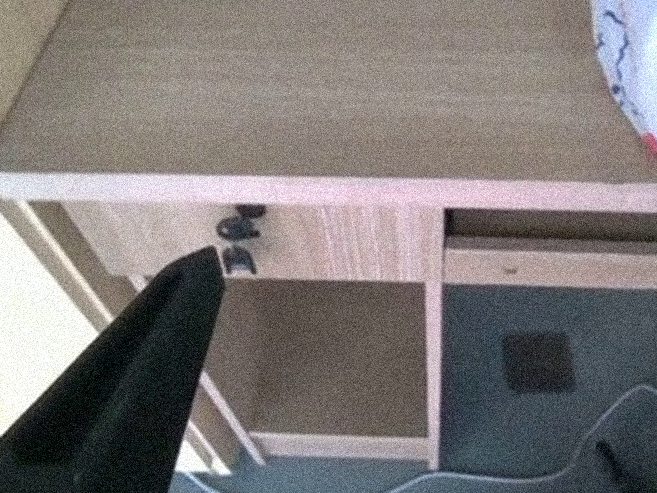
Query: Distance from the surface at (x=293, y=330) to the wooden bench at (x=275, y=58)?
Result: Measured in 3D, the distance from the wooden bench at (x=275, y=58) to the surface at (x=293, y=330) is 57 cm.
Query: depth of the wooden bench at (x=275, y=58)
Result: The z-distance from the camera to the wooden bench at (x=275, y=58) is 53 cm.
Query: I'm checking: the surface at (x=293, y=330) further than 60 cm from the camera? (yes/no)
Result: yes
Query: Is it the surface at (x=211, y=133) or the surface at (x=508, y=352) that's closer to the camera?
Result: Of the surface at (x=211, y=133) and the surface at (x=508, y=352), the lower depth value goes to the surface at (x=211, y=133).
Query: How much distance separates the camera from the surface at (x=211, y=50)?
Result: The distance between the lens and the surface at (x=211, y=50) is 54 cm.
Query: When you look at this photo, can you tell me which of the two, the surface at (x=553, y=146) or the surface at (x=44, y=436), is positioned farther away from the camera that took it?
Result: Comparing how far the surface at (x=553, y=146) and the surface at (x=44, y=436) are from the camera, the farther is the surface at (x=553, y=146).
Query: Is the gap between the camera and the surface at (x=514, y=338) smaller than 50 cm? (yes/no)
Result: no
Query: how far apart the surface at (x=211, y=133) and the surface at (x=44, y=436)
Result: The distance of the surface at (x=211, y=133) from the surface at (x=44, y=436) is about 41 cm.
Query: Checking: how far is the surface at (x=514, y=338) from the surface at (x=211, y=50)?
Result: The direct distance between the surface at (x=514, y=338) and the surface at (x=211, y=50) works out to 75 cm.
